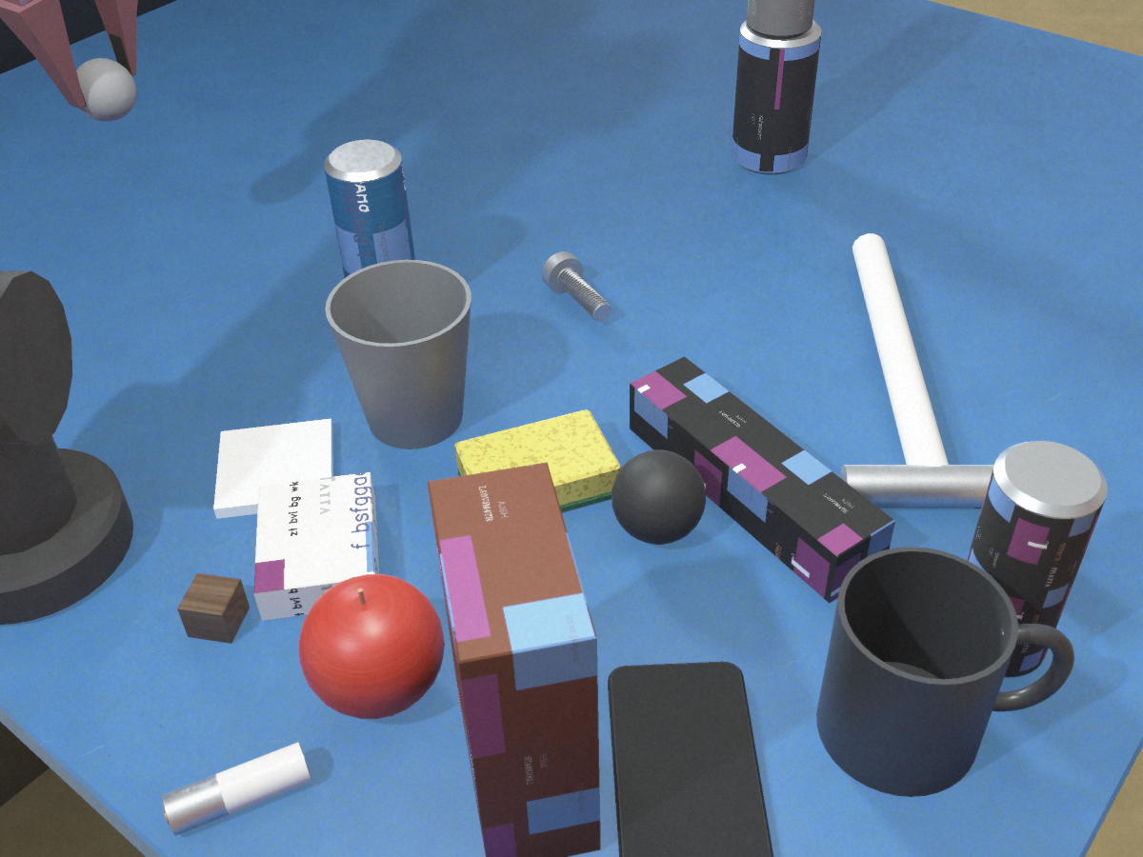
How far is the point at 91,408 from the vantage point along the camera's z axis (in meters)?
0.853

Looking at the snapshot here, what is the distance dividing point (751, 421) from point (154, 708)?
1.270 feet

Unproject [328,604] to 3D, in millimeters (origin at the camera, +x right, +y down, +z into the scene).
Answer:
(-126, 91, 632)

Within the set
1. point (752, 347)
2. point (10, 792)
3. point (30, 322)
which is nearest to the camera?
point (30, 322)

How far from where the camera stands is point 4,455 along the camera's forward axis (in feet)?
2.185

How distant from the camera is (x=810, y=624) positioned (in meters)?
0.698

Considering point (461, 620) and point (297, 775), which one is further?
point (297, 775)

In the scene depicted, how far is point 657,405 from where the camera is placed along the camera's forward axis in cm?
77.9

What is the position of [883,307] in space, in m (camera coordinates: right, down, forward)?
(0.224, -0.087, 0.877)

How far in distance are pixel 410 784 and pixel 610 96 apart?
75.1cm

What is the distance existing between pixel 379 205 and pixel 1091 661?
52.8 cm

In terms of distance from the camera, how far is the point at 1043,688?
2.022 feet

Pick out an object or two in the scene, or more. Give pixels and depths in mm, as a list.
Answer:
- can (1037, 532): 588 mm
- ball (658, 497): 708 mm

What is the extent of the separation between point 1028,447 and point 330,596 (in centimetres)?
36.2

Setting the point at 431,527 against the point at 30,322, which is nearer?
the point at 30,322

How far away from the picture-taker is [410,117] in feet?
3.785

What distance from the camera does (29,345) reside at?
64.4 centimetres

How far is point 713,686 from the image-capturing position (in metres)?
0.658
